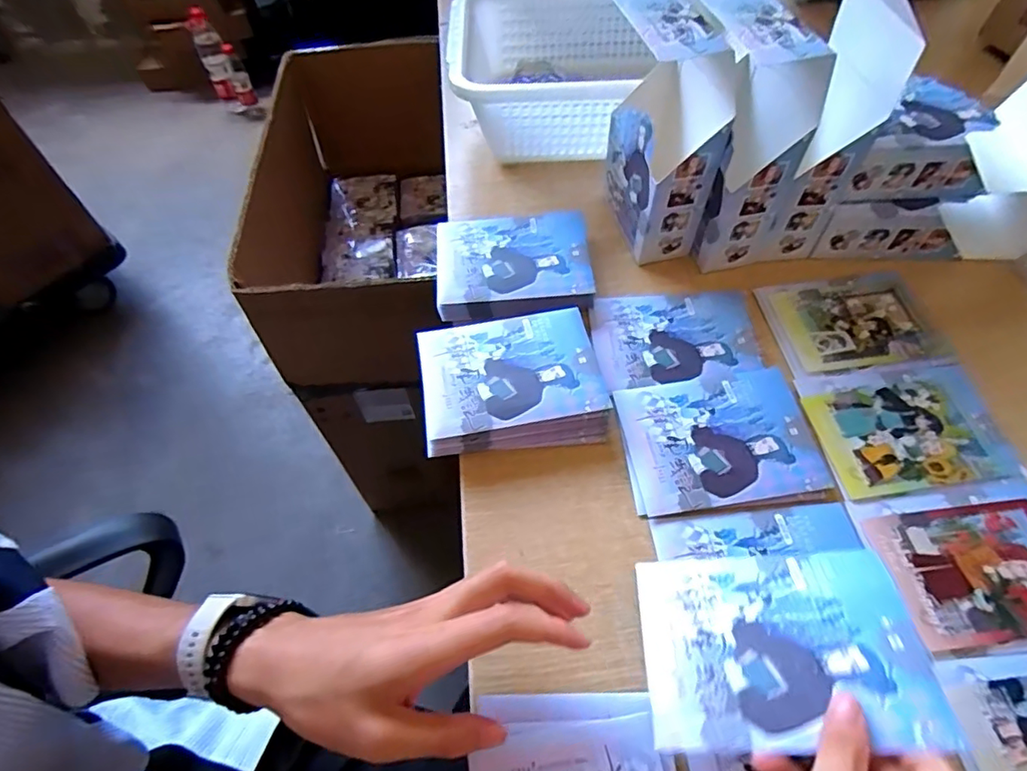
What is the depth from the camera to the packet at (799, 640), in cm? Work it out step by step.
Edge pixels: (645, 674), (931, 657)
Physical size parallel to the image plane: about 16.0 cm
Size in pixels = sqrt((931 - 645)^2 + (674 - 657)^2) = 287 px
Focal length: about 550 px
Depth = focal length * physical size / size in pixels = 550 * 16.0 / 287 = 30.7 cm
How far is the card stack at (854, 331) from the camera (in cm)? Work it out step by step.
Edge pixels: (755, 291), (952, 354)
Physical size parallel to the image plane: about 19.0 cm
Size in pixels = sqrt((952 - 755)^2 + (354 - 291)^2) = 207 px
Depth = focal length * physical size / size in pixels = 550 * 19.0 / 207 = 50.5 cm
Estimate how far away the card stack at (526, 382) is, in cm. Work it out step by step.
Edge pixels: (422, 390), (601, 374)
Physical size parallel to the image plane: about 15.3 cm
Size in pixels = sqrt((601 - 422)^2 + (390 - 374)^2) = 180 px
Depth = focal length * physical size / size in pixels = 550 * 15.3 / 180 = 46.8 cm
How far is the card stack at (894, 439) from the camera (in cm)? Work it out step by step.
Edge pixels: (795, 380), (1020, 473)
Physical size parallel to the image plane: about 19.6 cm
Size in pixels = sqrt((1020 - 795)^2 + (473 - 380)^2) = 243 px
Depth = focal length * physical size / size in pixels = 550 * 19.6 / 243 = 44.4 cm
